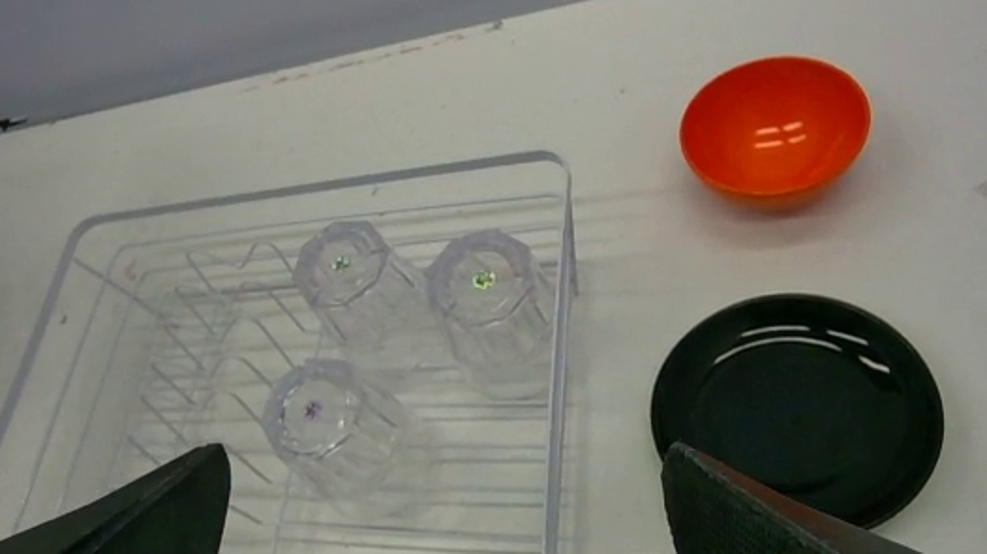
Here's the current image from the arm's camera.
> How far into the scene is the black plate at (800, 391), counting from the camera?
432 mm
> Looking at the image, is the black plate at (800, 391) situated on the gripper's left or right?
right
